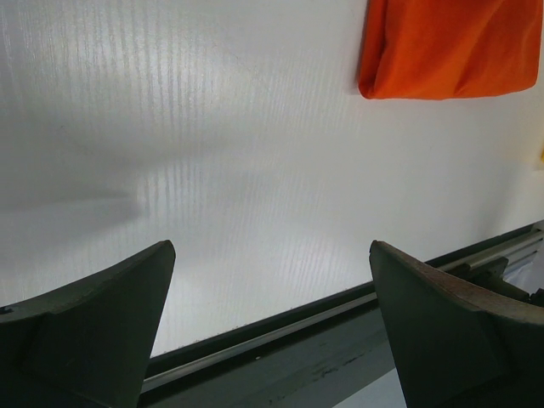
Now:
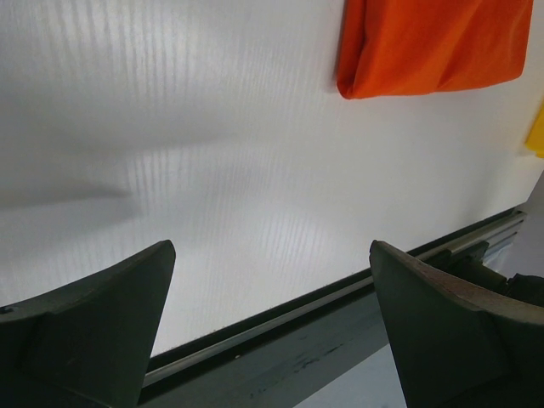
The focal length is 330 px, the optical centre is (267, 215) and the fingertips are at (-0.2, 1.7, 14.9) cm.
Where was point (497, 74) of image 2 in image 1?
[511, 83]
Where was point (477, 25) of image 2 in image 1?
[490, 34]
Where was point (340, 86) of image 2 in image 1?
[361, 86]
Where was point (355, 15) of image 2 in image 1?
[376, 20]
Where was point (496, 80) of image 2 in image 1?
[511, 89]
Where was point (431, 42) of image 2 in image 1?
[447, 47]
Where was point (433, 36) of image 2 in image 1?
[449, 42]
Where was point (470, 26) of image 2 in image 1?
[484, 35]
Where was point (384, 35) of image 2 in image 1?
[403, 38]
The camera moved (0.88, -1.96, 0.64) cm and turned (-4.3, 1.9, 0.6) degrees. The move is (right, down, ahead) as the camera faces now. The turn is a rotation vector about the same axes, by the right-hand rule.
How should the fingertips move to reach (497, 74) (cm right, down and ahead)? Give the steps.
In image 1: (511, 83)
Lens distortion: small
With the camera's turn undone = (511, 83) rotated by (4.3, -1.9, -0.6) degrees = (501, 54)
Disparity in y = 54 - 74 = -20 px
Pixels from centre = 54 - 215 = -161 px
Depth = (focal length × move down - pixels from centre × move ahead) / disparity = (330 × (-1.96) - (-161) × 0.64) / (-20) = (-646.8 - (-103.04)) / (-20) = -543.76 / (-20) = 27.2 cm
Right of the camera ≈ 19.7 cm
Down from the camera ≈ -12.2 cm
From the fingertips = (right, down, depth) - fingertips = (19.7, -12.2, 27.2) - (-0.2, 1.7, 14.9) = (19.9, -13.9, 12.3) cm
Between the fingers? no
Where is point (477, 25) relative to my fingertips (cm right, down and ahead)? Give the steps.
In image 1: (490, 34)
Lens distortion: small
With the camera's turn undone = (490, 34) rotated by (4.3, -1.9, -0.6) degrees = (482, 2)
Disparity in y = 2 - 25 = -23 px
Pixels from centre = 2 - 215 = -213 px
Depth = (focal length × move down - pixels from centre × move ahead) / disparity = (330 × (-1.96) - (-213) × 0.64) / (-23) = (-646.8 - (-136.32)) / (-23) = -510.48 / (-23) = 22.2 cm
Right of the camera ≈ 14.7 cm
Down from the camera ≈ -13.3 cm
From the fingertips = (right, down, depth) - fingertips = (14.7, -13.3, 22.2) - (-0.2, 1.7, 14.9) = (14.9, -15.0, 7.3) cm
Between the fingers? no
